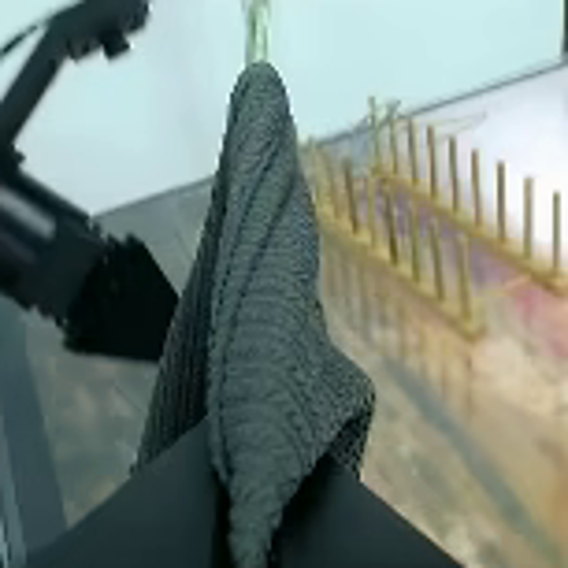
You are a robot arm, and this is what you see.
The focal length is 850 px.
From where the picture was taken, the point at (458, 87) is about 132 cm away.
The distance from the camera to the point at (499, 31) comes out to 130 cm.
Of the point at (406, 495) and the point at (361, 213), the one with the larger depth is the point at (361, 213).
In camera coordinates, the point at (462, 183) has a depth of 107 cm.
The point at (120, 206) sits 120 cm from the camera.
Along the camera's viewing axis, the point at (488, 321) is 82 cm out.
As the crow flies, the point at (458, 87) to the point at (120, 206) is 54 cm.
